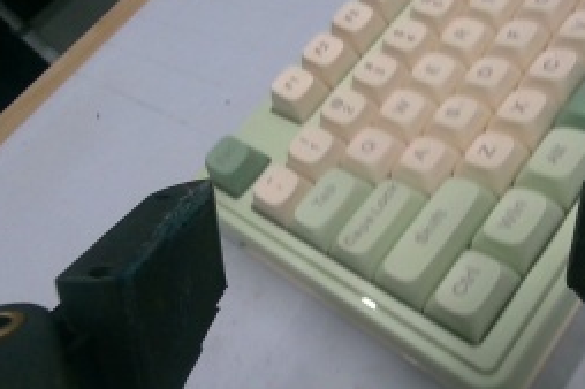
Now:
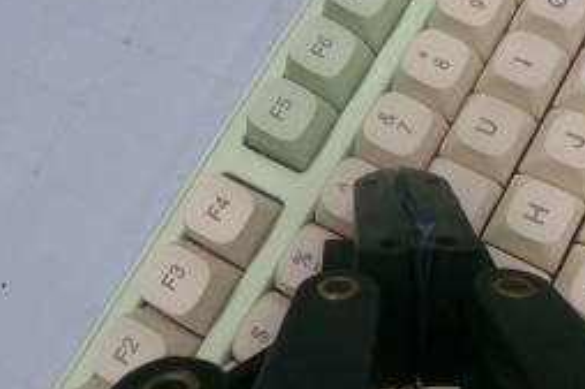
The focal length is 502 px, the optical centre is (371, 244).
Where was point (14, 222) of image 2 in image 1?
[237, 72]
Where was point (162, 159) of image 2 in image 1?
hidden
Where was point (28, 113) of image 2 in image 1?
[251, 22]
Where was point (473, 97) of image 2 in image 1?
out of view
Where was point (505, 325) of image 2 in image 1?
on the gripper
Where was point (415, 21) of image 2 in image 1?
out of view
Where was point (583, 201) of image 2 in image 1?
out of view
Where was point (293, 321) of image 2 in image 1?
on the gripper
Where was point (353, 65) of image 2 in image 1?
out of view
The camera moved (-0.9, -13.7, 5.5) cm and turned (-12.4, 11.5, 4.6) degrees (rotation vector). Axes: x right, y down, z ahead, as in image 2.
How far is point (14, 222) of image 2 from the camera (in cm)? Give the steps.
In image 1: (237, 72)
Lens distortion: small
Without the rotation = (237, 72) rotated by (12.4, -11.5, -4.6) degrees = (77, -65)
Disparity in y = -65 - 222 = -287 px
Pixels from centre = -65 - 244 = -309 px
Depth = (focal length * move down - pixels from centre * move ahead) / disparity = (502 * (-13.7) - (-309) * 5.5) / (-287) = (-6877.4 - (-1699.5)) / (-287) = -5177.9 / (-287) = 18.0 cm
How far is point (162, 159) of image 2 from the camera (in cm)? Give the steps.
In image 1: hidden, so can't triangulate
Depth by eye ~ 17.3 cm
